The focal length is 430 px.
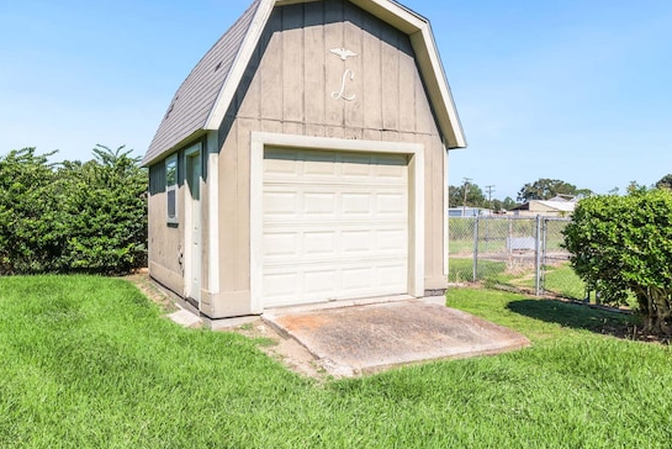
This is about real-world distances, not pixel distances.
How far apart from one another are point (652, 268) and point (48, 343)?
6577 millimetres

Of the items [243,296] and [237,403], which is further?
[243,296]

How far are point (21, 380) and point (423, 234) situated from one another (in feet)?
17.6

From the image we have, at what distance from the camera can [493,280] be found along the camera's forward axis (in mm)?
10631

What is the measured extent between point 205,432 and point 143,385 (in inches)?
38.5

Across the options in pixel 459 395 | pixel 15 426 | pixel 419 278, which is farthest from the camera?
pixel 419 278

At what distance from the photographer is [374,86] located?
6.47 meters

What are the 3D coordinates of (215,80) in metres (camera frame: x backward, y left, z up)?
(-5.72, 1.62, 1.92)

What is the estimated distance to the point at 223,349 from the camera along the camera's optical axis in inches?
174

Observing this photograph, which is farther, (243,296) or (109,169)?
(109,169)

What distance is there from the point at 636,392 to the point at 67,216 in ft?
36.6

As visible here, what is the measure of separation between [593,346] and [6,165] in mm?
11824

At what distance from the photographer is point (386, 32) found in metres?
6.58

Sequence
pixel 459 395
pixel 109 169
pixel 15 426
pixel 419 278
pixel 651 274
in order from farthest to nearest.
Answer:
pixel 109 169
pixel 419 278
pixel 651 274
pixel 459 395
pixel 15 426

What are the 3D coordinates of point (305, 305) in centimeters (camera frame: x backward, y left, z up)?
(-608, 44, -113)

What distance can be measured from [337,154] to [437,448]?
450 cm

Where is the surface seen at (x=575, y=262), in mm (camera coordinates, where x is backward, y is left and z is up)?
(-6077, -3243, -509)

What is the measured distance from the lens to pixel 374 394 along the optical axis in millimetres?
3369

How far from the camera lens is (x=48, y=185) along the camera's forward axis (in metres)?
10.5

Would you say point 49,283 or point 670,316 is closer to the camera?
point 670,316

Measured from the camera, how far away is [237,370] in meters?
3.78

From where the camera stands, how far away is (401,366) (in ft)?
13.5

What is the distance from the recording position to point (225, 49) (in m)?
6.17
